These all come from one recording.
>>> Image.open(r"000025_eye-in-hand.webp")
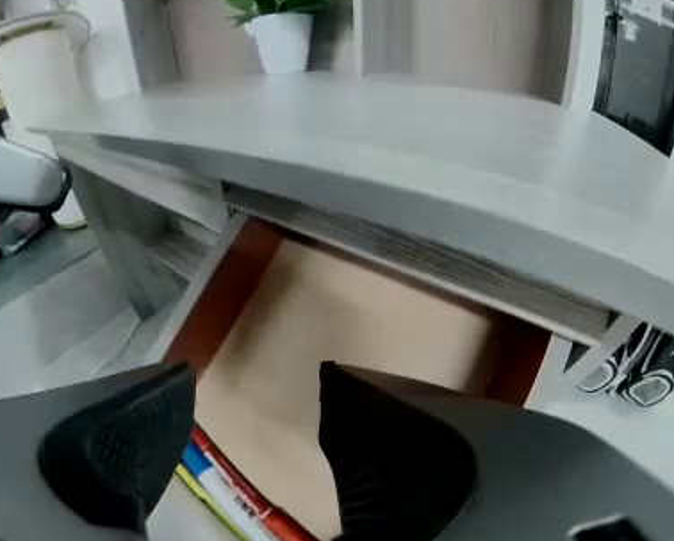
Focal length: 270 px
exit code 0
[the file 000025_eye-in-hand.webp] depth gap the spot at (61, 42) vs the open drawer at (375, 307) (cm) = 17.5
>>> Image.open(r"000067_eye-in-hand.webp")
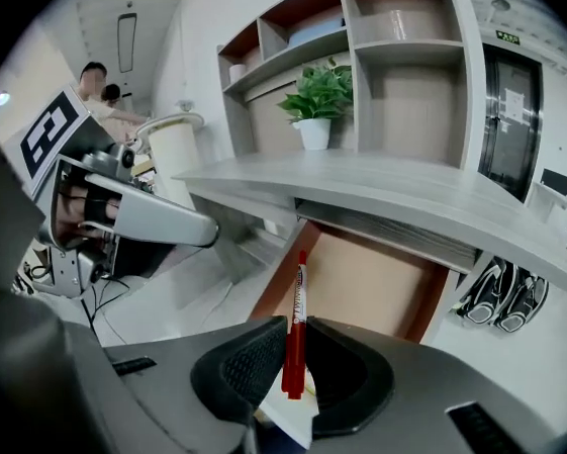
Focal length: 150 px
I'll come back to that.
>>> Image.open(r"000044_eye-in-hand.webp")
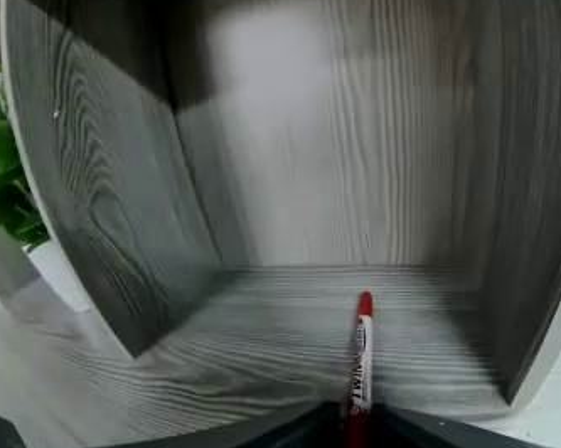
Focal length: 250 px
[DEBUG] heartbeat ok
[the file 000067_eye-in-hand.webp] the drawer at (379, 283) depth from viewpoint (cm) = 16.6
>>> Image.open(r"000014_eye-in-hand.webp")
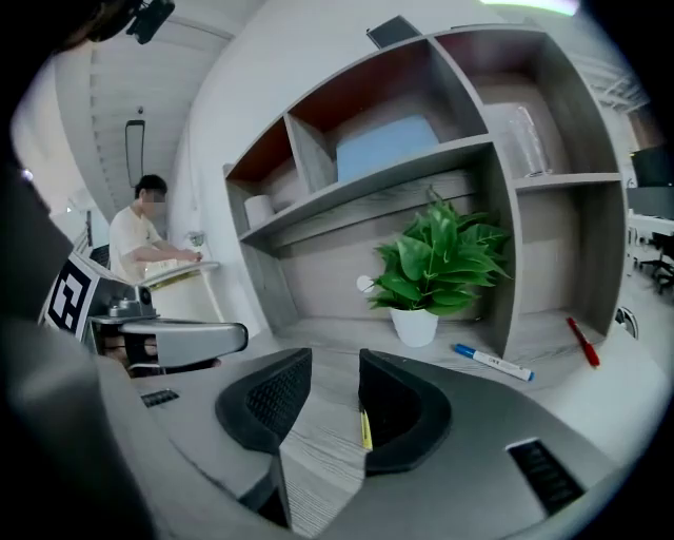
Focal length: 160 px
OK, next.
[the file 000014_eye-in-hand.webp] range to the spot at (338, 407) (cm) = 20.5
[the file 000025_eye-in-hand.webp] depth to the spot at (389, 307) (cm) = 18.4
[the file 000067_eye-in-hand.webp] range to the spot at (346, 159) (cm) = 24.6
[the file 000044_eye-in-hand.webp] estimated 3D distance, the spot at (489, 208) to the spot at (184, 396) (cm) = 20.8
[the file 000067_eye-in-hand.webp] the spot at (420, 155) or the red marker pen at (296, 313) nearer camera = red marker pen at (296, 313)
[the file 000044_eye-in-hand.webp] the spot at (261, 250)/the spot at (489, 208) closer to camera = spot at (489, 208)
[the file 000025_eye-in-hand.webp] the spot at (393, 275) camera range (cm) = 18.9
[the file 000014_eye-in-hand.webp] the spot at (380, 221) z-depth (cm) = 35.6
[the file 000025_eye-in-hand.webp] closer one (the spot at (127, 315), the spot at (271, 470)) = spot at (271, 470)
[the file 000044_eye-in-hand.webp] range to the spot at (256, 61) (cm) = 18.8
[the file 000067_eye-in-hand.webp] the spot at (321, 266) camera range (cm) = 21.5
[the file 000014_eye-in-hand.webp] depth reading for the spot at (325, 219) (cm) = 40.6
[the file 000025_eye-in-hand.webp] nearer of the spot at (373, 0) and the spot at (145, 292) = spot at (373, 0)
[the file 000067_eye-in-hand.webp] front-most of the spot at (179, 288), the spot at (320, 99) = spot at (320, 99)
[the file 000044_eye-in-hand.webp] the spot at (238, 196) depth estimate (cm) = 23.7
